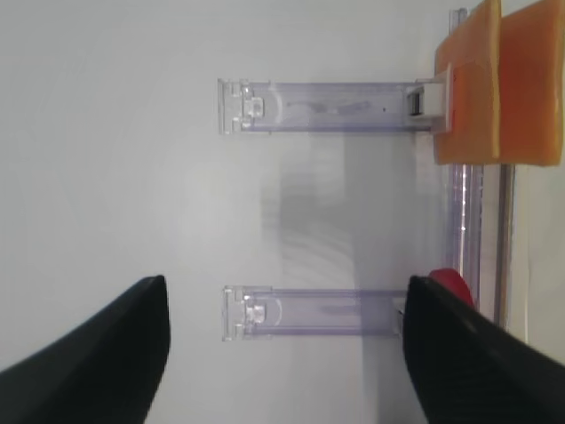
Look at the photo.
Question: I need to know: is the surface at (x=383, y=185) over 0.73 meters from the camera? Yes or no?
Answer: no

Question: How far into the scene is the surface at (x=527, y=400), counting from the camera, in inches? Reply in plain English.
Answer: From where the picture was taken, the surface at (x=527, y=400) is about 2.6 inches away.

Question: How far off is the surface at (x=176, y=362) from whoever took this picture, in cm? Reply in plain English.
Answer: Along the camera's viewing axis, the surface at (x=176, y=362) is 33.7 centimeters out.

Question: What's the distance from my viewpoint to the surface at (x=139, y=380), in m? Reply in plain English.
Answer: From where the picture was taken, the surface at (x=139, y=380) is about 0.101 meters away.

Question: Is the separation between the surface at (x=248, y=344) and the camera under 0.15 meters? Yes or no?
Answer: no

